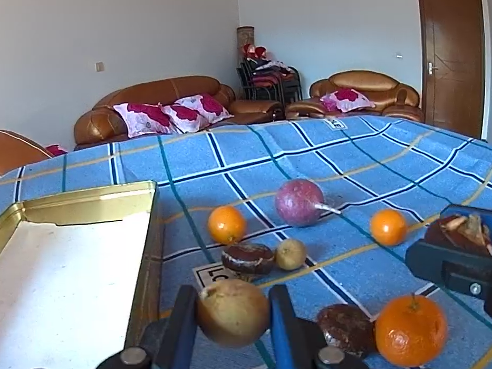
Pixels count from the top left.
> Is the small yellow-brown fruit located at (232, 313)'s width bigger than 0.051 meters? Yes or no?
No
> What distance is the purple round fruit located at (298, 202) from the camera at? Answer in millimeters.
The camera is separated from the purple round fruit located at (298, 202) by 312 millimeters.
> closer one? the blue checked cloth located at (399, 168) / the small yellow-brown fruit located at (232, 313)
In the comparison between the blue checked cloth located at (399, 168) and the small yellow-brown fruit located at (232, 313), the closer to the camera is the small yellow-brown fruit.
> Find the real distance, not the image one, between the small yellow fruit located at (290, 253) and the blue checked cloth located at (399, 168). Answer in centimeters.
Straight-line distance, the small yellow fruit located at (290, 253) to the blue checked cloth located at (399, 168): 29.0 centimeters.
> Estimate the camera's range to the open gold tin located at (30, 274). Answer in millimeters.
From the lens, the open gold tin located at (30, 274) is about 273 millimeters away.
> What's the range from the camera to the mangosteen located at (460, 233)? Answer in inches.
The mangosteen located at (460, 233) appears at a camera distance of 4.7 inches.
